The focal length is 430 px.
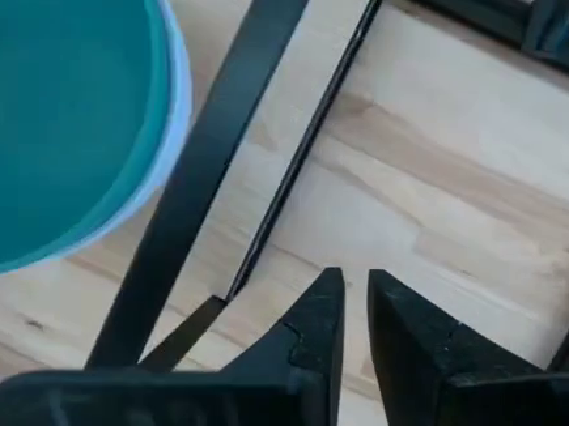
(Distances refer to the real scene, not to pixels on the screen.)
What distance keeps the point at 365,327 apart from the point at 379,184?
95mm

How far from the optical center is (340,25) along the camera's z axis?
23.4cm

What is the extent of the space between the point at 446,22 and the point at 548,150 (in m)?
0.103

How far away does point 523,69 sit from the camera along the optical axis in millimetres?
254

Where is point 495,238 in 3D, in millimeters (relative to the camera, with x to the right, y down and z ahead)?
(136, 17, 265)

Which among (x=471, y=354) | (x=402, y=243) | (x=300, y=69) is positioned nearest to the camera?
(x=471, y=354)

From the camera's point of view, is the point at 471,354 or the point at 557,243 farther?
the point at 557,243

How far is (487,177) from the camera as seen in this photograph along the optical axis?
26.2 cm

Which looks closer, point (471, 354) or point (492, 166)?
point (471, 354)

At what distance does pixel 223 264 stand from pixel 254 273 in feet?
0.071

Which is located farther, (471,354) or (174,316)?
(174,316)

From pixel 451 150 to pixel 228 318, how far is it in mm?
184

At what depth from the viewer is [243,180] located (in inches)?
9.72

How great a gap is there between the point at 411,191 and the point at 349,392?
142mm

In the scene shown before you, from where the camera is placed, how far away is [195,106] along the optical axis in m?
0.246

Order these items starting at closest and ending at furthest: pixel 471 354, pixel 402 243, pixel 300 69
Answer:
pixel 471 354 → pixel 300 69 → pixel 402 243

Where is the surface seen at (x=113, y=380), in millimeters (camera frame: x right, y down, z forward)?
(-14, 14, 36)

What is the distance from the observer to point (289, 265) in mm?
283

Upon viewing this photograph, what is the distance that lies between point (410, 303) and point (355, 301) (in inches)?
8.00

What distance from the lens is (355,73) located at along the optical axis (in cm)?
26.8

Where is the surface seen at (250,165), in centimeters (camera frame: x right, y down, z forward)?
(-1.9, -2.7, 24.3)

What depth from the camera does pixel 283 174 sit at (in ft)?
0.808

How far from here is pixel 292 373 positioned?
59mm
